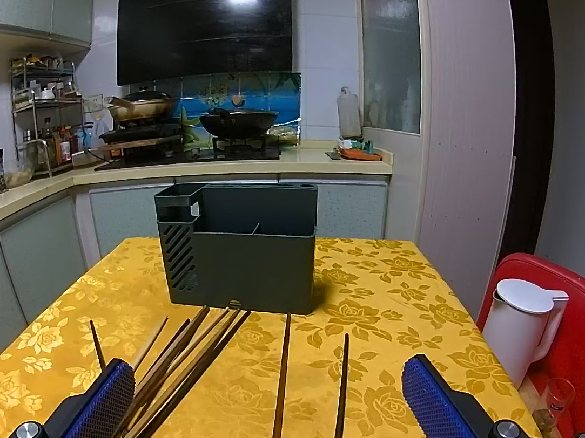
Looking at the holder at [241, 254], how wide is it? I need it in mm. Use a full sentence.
The width across the holder at [241, 254] works out to 208 mm.
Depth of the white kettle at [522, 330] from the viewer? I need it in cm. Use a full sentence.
Along the camera's viewing axis, the white kettle at [522, 330] is 48.1 cm out.
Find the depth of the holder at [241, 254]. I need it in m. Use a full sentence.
The distance from the camera to the holder at [241, 254] is 0.424 m.
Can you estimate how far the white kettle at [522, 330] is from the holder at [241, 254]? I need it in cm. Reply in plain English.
Straight-line distance, the holder at [241, 254] to the white kettle at [522, 330]: 53.0 cm.
